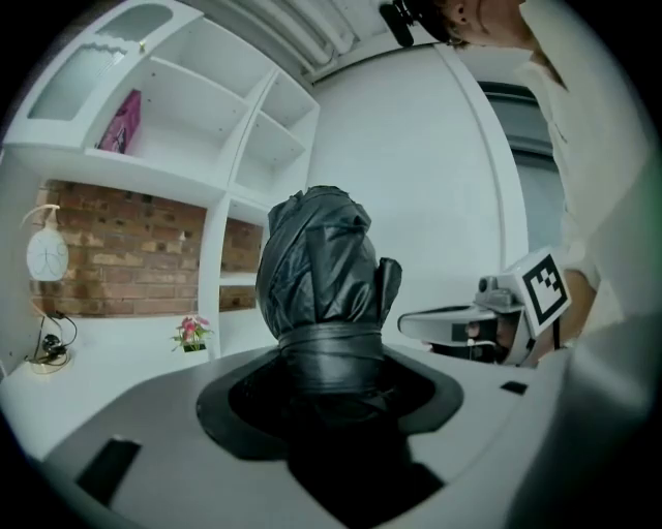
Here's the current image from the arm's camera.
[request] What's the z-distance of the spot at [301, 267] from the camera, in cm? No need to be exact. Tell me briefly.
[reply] Looking through the camera, the spot at [301, 267] is about 9 centimeters away.
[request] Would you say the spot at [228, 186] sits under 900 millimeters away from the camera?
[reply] yes
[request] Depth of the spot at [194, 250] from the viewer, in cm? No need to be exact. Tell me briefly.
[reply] From where the picture was taken, the spot at [194, 250] is about 56 centimeters away.
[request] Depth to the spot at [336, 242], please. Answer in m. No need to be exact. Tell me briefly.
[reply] From where the picture was taken, the spot at [336, 242] is about 0.09 meters away.
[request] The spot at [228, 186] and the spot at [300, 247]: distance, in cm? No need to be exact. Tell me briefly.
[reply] The spot at [228, 186] and the spot at [300, 247] are 46 centimeters apart.
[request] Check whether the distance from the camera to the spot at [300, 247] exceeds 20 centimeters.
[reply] no
